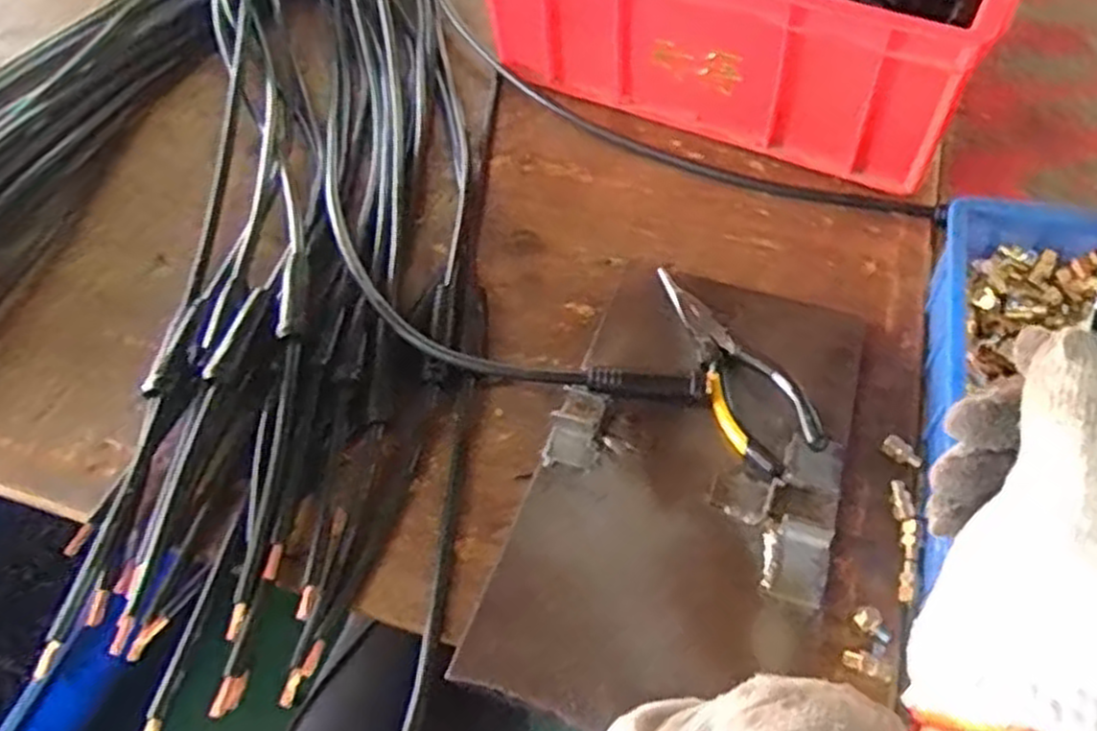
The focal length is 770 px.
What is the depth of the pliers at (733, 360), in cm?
49.0
